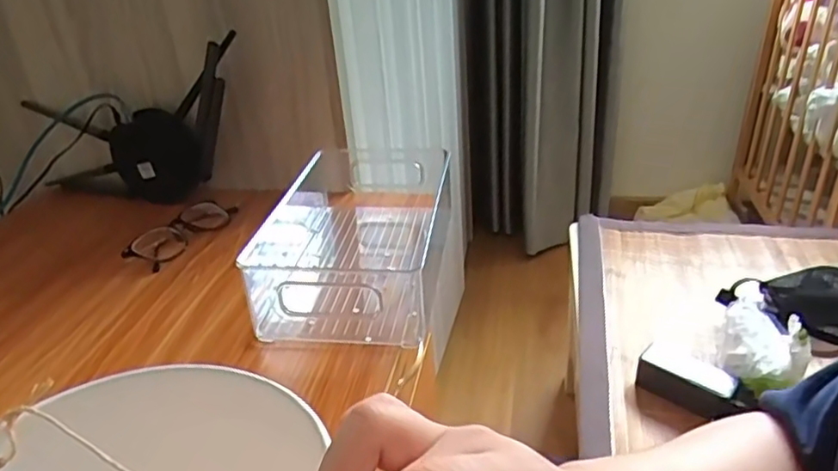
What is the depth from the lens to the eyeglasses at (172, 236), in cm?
70.1
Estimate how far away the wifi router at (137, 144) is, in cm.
76.5
